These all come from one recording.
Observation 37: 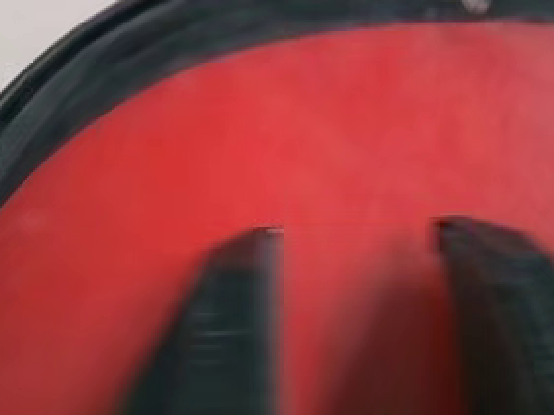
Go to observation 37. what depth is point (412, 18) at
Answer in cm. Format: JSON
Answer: {"result_cm": 14}
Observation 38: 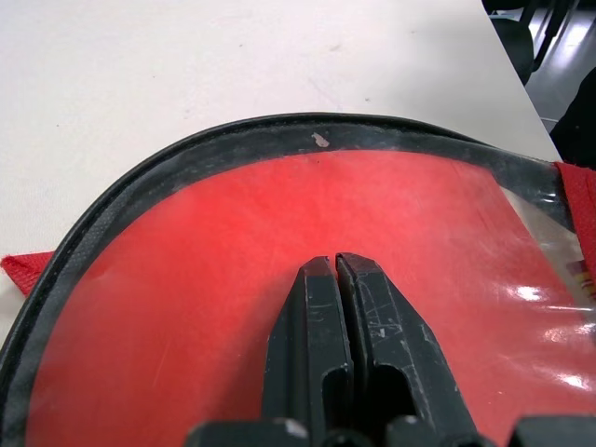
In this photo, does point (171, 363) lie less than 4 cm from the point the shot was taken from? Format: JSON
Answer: {"result": false}
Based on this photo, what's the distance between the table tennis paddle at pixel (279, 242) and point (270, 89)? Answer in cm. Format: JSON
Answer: {"result_cm": 12}
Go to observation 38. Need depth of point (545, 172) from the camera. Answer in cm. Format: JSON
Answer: {"result_cm": 14}
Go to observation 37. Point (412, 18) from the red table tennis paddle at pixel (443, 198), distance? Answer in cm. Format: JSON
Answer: {"result_cm": 4}
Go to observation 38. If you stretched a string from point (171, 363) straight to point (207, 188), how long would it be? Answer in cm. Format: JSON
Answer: {"result_cm": 6}
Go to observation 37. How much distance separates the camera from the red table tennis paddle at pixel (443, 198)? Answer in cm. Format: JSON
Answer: {"result_cm": 12}
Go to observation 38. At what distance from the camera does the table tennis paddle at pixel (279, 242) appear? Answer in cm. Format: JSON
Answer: {"result_cm": 11}
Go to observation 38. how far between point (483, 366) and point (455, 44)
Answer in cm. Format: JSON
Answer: {"result_cm": 22}
